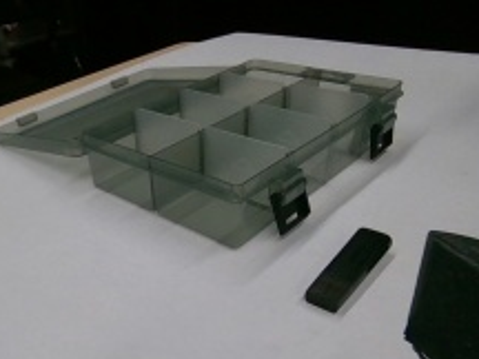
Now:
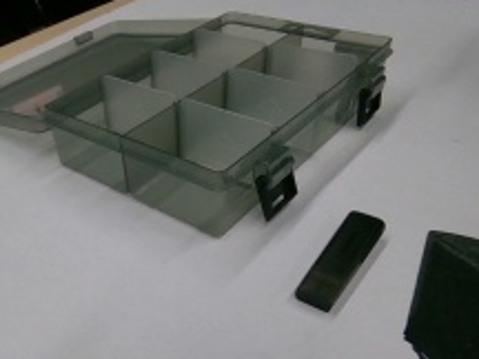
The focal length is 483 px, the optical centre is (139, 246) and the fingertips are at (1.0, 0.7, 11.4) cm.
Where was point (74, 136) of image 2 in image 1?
[107, 158]
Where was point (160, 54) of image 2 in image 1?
[188, 92]
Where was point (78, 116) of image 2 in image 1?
[112, 141]
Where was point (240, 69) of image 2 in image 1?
[261, 105]
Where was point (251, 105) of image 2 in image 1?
[270, 136]
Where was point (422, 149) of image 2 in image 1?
[431, 179]
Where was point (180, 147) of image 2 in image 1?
[203, 167]
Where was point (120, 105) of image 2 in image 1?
[150, 133]
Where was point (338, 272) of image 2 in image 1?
[345, 278]
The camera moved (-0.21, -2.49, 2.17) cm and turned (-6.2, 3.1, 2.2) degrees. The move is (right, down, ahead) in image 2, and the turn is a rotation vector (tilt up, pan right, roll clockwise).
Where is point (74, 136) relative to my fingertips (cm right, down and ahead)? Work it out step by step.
Match in image 1: (107, 158)
Lens distortion: small
Without the rotation = (107, 158) rotated by (6.2, -3.1, -2.2) degrees = (75, 104)
Shift in y = 104 − 136 = -32 px
Pixels from centre = 104 − 246 = -142 px
Depth = (focal length × move down − pixels from centre × move ahead) / shift = (483 × (-2.49) − (-142) × 2.17) / (-32) = (-1202.67 − (-308.14)) / (-32) = -894.53 / (-32) = 28.0 cm
Right of the camera = (x − centre x) × depth / focal length = (74 − 139) × 28.0 / 483 = -3.8 cm
Down from the camera = (y − centre y) × depth / focal length = (136 − 246) × 28.0 / 483 = -6.4 cm
From the fingertips = (right, down, depth) − fingertips = (-3.8, -6.4, 28.0) − (1.0, 0.7, 11.4) = (-4.8, -7.1, 16.6) cm
If I closed now, would that point be between the fingertips? no
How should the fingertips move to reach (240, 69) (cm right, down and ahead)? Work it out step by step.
Match in image 1: (261, 105)
Lens distortion: small
Without the rotation = (261, 105) rotated by (6.2, -3.1, -2.2) degrees = (231, 44)
Shift in y = 44 − 69 = -25 px
Pixels from centre = 44 − 246 = -202 px
Depth = (focal length × move down − pixels from centre × move ahead) / shift = (483 × (-2.49) − (-202) × 2.17) / (-25) = (-1202.67 − (-438.34)) / (-25) = -764.33 / (-25) = 30.6 cm
Right of the camera = (x − centre x) × depth / focal length = (240 − 139) × 30.6 / 483 = 6.4 cm
Down from the camera = (y − centre y) × depth / focal length = (69 − 246) × 30.6 / 483 = -11.2 cm
From the fingertips = (right, down, depth) − fingertips = (6.4, -11.2, 30.6) − (1.0, 0.7, 11.4) = (5.4, -11.9, 19.2) cm
If I closed now, would that point be between the fingertips? no
